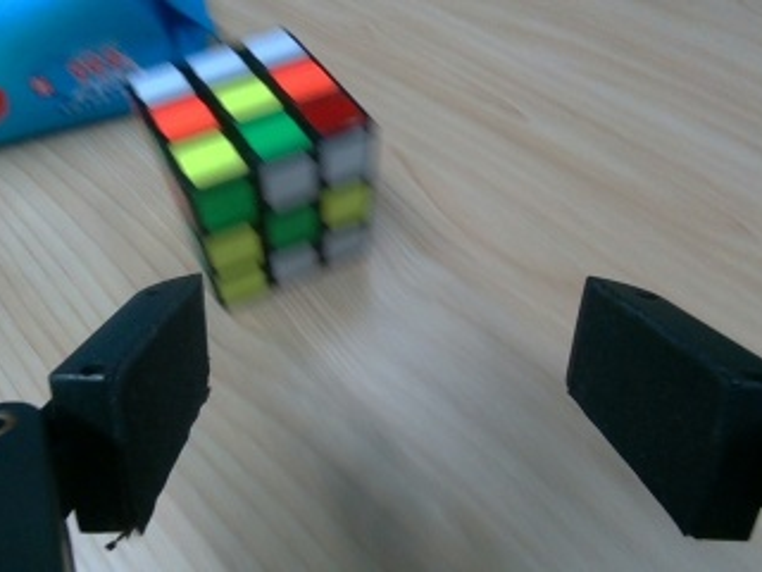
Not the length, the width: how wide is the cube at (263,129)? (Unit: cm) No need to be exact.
6 centimetres or so.
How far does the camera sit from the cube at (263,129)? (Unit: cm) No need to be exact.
It's roughly 14 centimetres from the lens.
